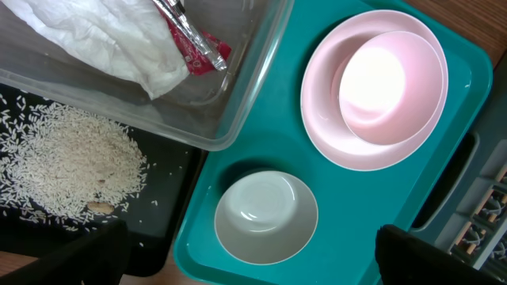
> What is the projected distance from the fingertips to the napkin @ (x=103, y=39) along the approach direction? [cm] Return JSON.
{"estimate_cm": 18.1}
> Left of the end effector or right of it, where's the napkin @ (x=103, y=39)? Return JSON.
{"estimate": "left"}
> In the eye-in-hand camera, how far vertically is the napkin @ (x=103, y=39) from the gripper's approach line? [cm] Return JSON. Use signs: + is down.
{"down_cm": -5.4}
